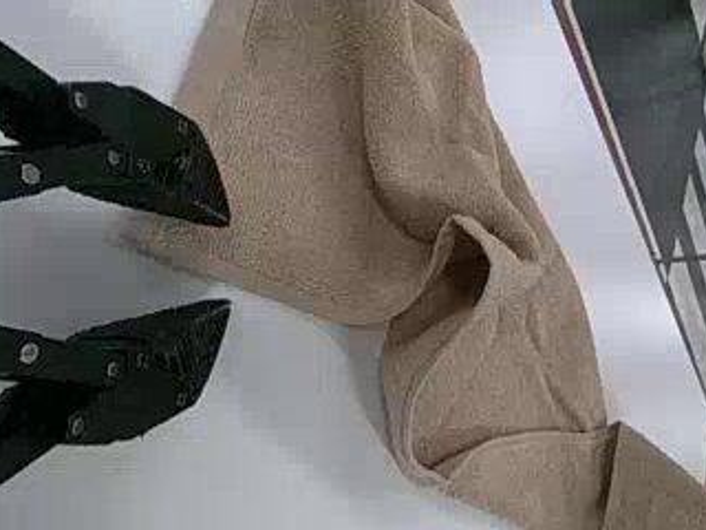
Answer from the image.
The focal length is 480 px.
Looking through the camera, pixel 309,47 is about 258 mm away.
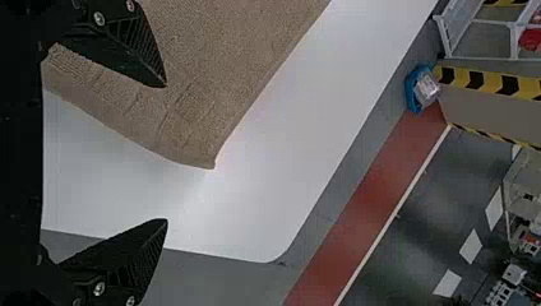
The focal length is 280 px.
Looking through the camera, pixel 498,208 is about 6089 mm away.
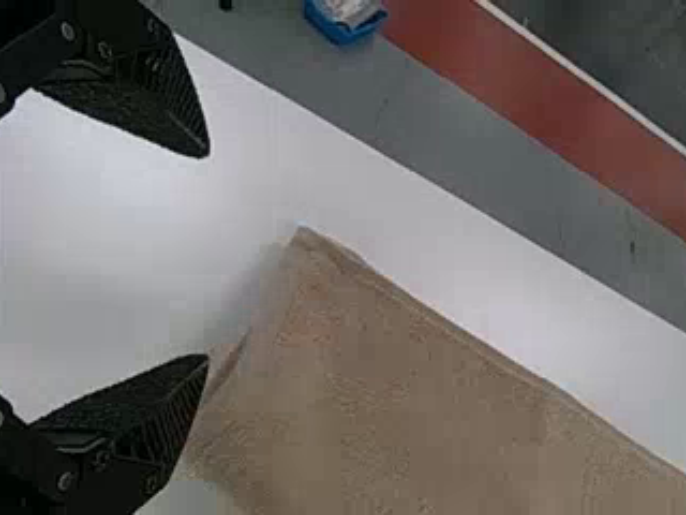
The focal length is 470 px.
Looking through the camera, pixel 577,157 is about 2105 mm away.
